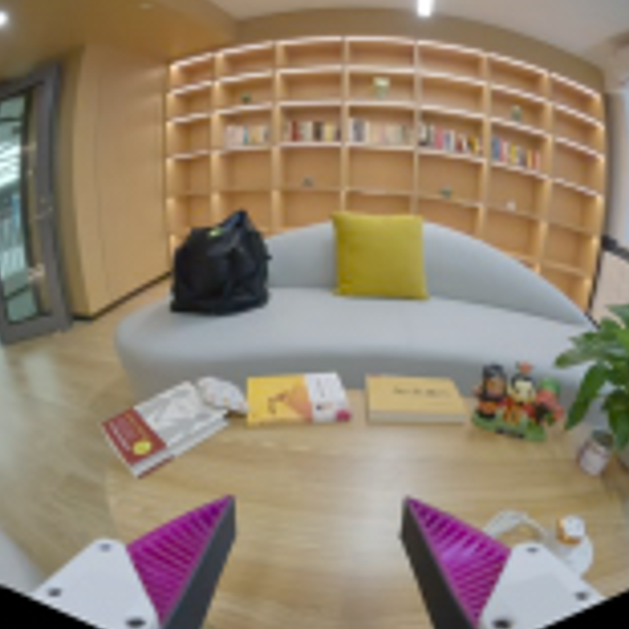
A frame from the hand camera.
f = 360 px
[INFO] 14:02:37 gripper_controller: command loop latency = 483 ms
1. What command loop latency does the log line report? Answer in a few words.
483 ms
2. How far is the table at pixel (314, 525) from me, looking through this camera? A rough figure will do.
about 43 cm
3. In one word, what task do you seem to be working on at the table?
Tidying
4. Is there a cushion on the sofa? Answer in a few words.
Yes, a yellow one.
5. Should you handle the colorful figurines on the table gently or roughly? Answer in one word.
Gently
